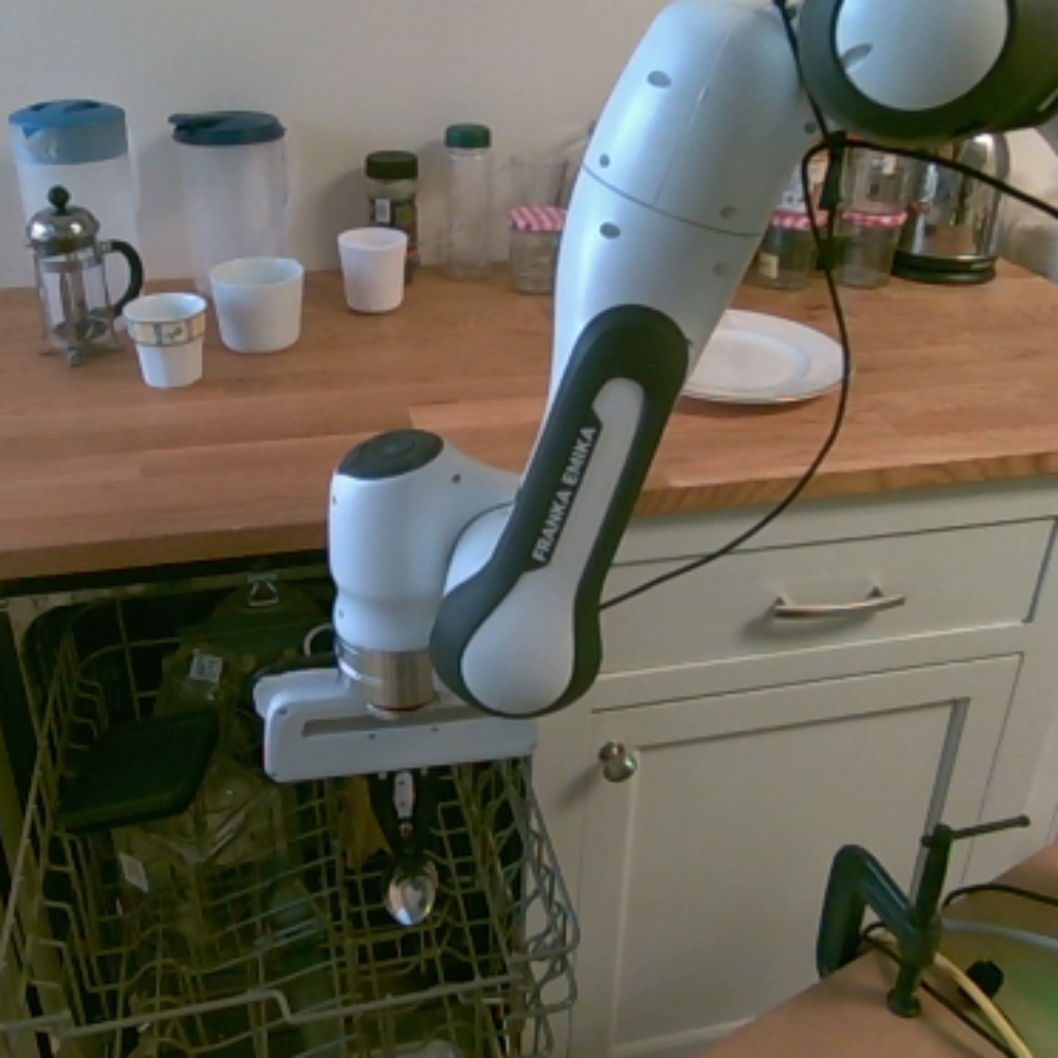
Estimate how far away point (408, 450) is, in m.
0.73
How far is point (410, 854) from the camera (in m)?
0.87
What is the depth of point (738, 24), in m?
0.58
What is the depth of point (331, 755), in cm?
81.2
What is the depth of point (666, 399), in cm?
61.4
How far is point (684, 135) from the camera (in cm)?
59.2
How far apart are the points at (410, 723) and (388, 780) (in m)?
0.06
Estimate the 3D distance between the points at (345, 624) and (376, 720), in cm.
9.1
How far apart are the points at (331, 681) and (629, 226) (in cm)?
38.9
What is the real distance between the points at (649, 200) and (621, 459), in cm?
13.9
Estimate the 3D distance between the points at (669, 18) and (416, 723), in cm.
49.9
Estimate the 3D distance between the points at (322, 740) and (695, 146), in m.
0.48
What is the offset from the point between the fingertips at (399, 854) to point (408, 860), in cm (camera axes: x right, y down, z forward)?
0.7, 0.0, -1.2
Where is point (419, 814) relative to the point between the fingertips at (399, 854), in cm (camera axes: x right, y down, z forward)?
1.6, -4.1, -2.8
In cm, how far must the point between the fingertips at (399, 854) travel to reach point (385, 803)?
6.4
